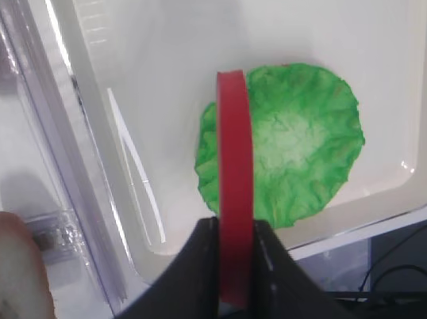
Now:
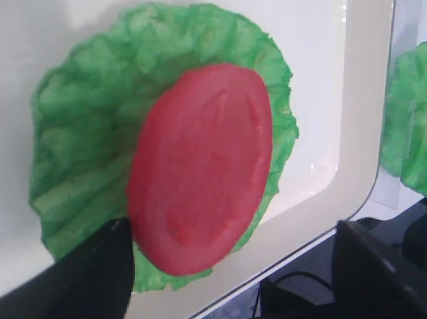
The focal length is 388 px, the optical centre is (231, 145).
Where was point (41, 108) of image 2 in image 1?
[204, 122]
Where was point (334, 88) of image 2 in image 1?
[412, 107]
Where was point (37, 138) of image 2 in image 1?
[201, 136]
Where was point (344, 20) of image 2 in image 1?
[421, 56]
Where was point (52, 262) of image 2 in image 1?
[202, 202]
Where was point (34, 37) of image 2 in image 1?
[203, 83]
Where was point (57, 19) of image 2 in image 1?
[215, 73]
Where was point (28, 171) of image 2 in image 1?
[195, 151]
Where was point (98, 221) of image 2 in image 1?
hidden
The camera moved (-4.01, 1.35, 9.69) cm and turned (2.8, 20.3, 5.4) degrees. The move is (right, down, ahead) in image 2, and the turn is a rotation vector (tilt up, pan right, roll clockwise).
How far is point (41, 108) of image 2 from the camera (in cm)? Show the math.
Same point in image 1: (204, 122)
Lens distortion: small
Without the rotation = (204, 122) rotated by (-2.8, -20.3, -5.4) degrees = (55, 150)
Disparity in y = 150 − 108 = 42 px
Pixels from centre = 150 − 145 = 5 px
Depth = (focal length × move down − pixels from centre × move ahead) ÷ disparity = (388 × 1.35 − 5 × 9.69) ÷ 42 = (523.8 − 48.45) ÷ 42 = 475.35 ÷ 42 = 11.3 cm
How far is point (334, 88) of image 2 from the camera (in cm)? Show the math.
Same point in image 1: (412, 107)
Lens distortion: small
Without the rotation = (412, 107) rotated by (-2.8, -20.3, -5.4) degrees = (260, 120)
Disparity in x = 260 − 334 = -74 px
Pixels from centre = 260 − 231 = 29 px
Depth = (focal length × move right − pixels from centre × move ahead) ÷ disparity = (388 × (-4.01) − 29 × 9.69) ÷ (-74) = (-1555.88 − 281.01) ÷ (-74) = -1836.89 ÷ (-74) = 24.8 cm
